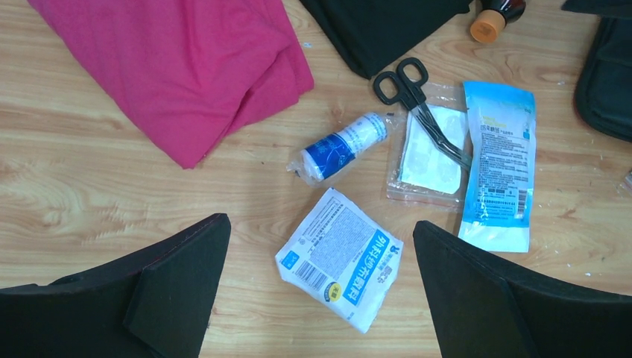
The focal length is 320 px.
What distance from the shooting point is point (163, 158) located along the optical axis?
304 millimetres

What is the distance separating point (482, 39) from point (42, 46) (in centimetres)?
42.9

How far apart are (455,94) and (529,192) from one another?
0.13 meters

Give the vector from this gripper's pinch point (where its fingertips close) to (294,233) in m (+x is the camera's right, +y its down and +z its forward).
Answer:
(-0.025, 0.030, 0.153)

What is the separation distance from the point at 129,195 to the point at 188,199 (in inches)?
2.11

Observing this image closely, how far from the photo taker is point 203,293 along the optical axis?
118 millimetres

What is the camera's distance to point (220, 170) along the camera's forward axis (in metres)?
0.31

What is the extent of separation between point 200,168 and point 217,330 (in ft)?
0.51

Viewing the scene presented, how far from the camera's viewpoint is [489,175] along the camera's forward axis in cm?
32.0

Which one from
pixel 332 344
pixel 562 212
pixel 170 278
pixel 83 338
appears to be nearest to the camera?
pixel 83 338

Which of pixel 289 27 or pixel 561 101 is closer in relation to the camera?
pixel 289 27

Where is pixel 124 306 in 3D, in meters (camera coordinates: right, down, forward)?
(-0.044, 0.028, 0.071)

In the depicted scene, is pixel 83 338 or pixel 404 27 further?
pixel 404 27

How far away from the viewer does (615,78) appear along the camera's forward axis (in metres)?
0.35

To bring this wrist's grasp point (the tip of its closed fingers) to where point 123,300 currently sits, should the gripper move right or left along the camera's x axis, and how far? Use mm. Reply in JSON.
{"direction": "left", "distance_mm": 44}

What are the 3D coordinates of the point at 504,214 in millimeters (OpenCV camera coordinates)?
(187, 33, 325)

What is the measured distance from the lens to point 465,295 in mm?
94

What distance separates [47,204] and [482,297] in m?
0.36

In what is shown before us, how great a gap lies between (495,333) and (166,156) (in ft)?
0.99

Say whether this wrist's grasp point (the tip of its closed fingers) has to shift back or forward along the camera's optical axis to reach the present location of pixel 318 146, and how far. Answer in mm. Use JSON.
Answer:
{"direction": "forward", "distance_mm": 146}

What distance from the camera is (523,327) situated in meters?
0.07

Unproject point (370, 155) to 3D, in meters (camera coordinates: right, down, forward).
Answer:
(0.049, -0.027, 0.330)

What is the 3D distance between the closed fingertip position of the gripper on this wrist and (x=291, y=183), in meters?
0.17

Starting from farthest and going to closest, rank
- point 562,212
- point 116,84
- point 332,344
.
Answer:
point 562,212 → point 332,344 → point 116,84

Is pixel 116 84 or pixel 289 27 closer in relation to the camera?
pixel 116 84

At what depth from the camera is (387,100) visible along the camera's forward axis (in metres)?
0.33

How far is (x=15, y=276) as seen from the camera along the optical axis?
0.28 m
